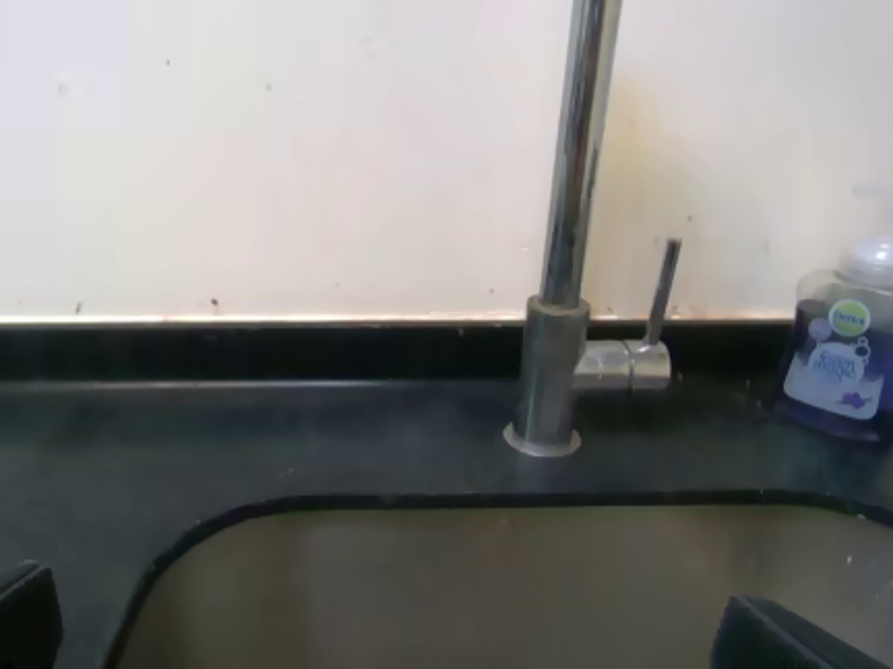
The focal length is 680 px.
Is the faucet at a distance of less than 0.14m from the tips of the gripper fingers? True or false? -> False
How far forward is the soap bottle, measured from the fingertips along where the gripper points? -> Ignoring sideways offset, the soap bottle is ahead of the fingertips along the tool axis by 0.320m.
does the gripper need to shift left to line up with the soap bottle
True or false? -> False
